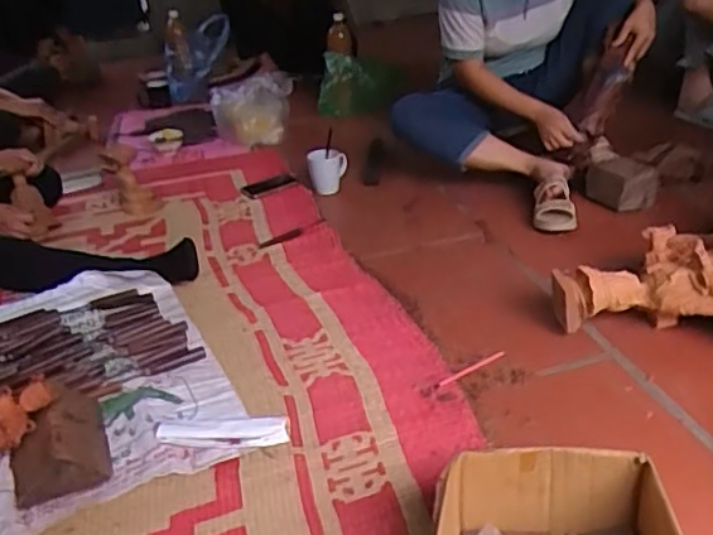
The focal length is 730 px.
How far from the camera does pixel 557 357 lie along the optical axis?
3.971ft

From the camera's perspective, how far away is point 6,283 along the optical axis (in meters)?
1.466

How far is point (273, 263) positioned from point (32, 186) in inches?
23.61

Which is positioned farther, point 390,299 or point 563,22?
point 563,22

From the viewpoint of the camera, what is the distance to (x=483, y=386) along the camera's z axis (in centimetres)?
116.6

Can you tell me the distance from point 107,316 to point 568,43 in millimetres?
1247

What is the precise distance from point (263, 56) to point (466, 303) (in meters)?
1.375

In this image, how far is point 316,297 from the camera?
140.5 cm

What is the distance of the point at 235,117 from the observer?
1.990 m

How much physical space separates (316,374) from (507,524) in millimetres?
444

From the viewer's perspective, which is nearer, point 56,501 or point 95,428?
point 56,501

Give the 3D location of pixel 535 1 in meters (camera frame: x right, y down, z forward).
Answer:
(0.410, -0.608, 1.656)

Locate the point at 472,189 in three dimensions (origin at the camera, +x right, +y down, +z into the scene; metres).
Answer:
(0.283, -0.189, 1.769)

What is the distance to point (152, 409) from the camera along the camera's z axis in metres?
1.138

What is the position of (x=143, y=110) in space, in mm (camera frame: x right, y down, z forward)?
(-625, -460, 2131)

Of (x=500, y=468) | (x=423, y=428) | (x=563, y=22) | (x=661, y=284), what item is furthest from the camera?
(x=563, y=22)

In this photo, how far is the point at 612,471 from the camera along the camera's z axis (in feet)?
2.639

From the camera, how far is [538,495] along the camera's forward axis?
2.762 ft

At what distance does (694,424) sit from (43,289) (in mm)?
1171

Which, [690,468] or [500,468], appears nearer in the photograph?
[500,468]

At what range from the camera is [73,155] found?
192.9 cm

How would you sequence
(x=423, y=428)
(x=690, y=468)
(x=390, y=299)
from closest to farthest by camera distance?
(x=690, y=468) → (x=423, y=428) → (x=390, y=299)

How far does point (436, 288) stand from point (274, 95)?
854 mm
